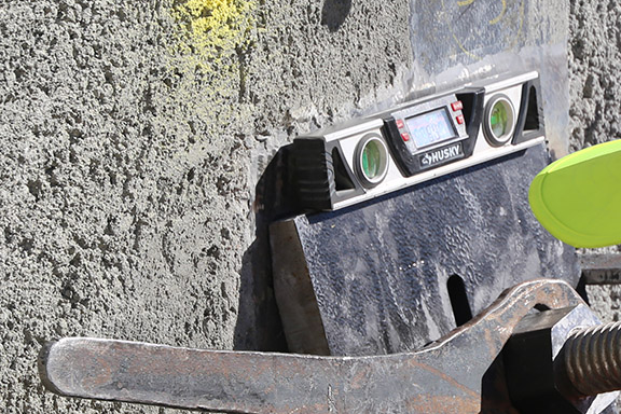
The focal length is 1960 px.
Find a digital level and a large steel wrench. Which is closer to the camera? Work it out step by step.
Digital level: at (411, 143), depth ≈ 171.7 cm
Large steel wrench: at (345, 381), depth ≈ 155.9 cm
Compare the depths: 155.9 < 171.7
Answer: large steel wrench
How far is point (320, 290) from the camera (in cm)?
167.1
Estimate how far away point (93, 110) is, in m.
1.577
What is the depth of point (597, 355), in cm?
166.9
